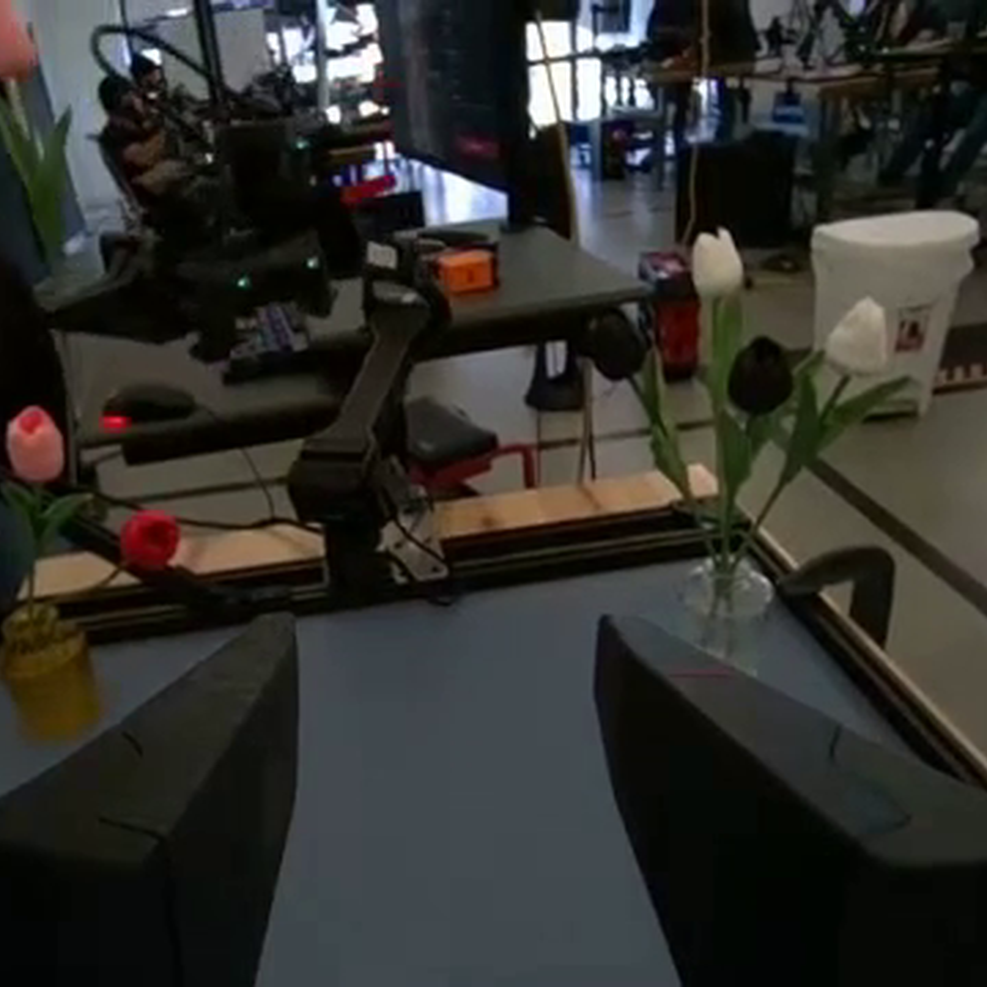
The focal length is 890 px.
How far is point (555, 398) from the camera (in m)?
3.293
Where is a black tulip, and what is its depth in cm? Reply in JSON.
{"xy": [760, 379], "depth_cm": 48.2}
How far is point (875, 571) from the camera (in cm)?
74.8
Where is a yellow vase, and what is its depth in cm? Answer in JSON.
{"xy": [42, 656], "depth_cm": 69.5}
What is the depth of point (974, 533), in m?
2.272
